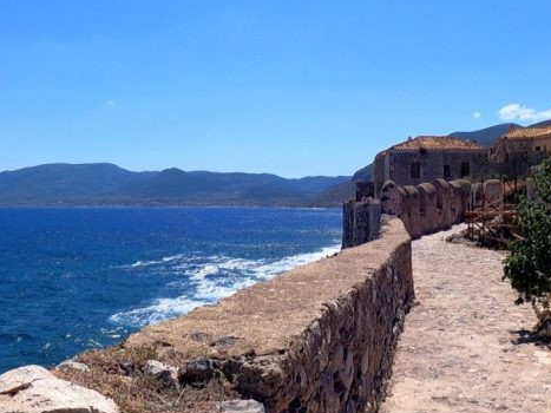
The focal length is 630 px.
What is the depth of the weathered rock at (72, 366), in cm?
342.8
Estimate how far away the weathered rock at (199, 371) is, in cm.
346.9
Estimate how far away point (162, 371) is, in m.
3.426
